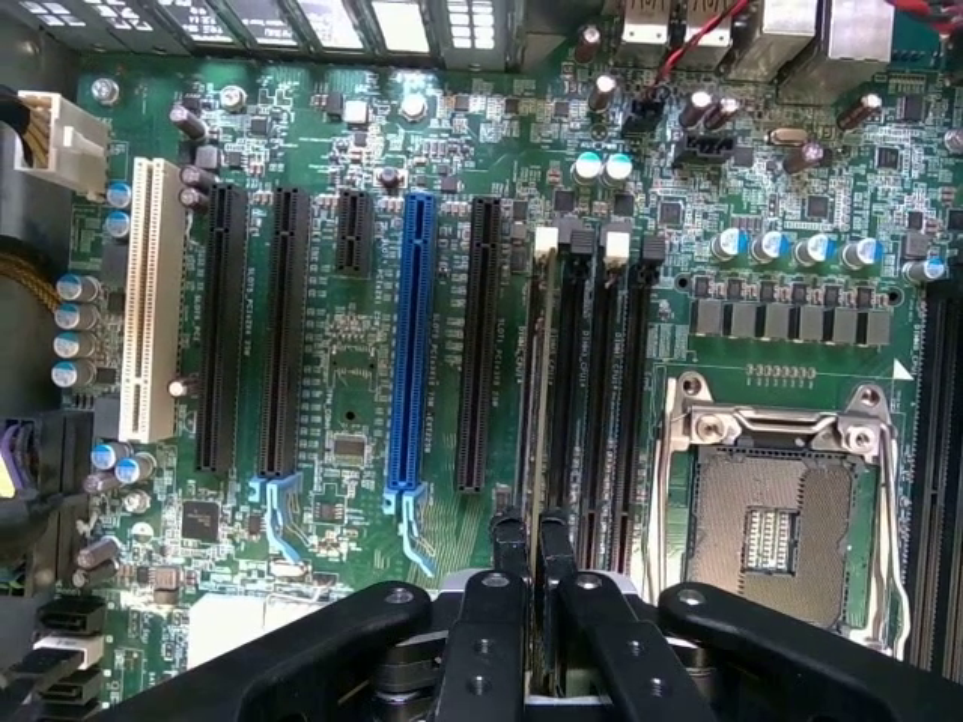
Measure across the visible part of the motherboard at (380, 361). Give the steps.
Physical span ≈ 27.3 cm
Endpoints: (58, 381), (923, 329)
Span in the image = √((923 − 58)² + (381 − 329)²) = 867 px
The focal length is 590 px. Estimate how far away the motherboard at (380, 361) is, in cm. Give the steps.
Distance from the camera = focal length × physical span / span in the image = 590 × 27.3 / 867 = 18.6 cm
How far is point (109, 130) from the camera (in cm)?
19.0
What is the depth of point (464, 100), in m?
0.19
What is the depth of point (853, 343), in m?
0.18
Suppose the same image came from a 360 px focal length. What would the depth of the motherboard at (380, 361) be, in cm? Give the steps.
Distance from the camera = focal length × physical span / span in the image = 360 × 27.3 / 867 = 11.3 cm
